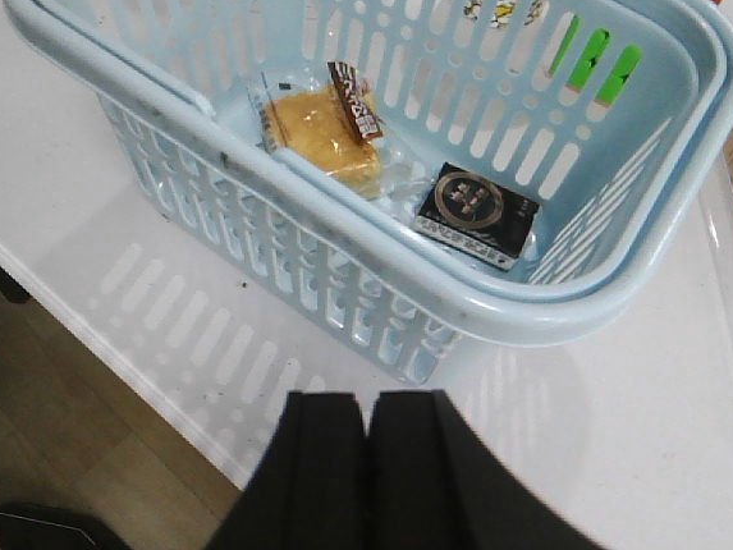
| point (475, 479)-to-point (8, 163) depth gap | 14.0 inches |
| point (187, 476) depth beyond point (448, 105) | 27.1 inches |
| camera-to-point (356, 76) distance | 16.6 inches |
| point (583, 149) z-depth | 15.6 inches |
| distance camera to point (65, 430) | 44.9 inches |
| real distance point (8, 163) to point (475, 479) | 17.9 inches |
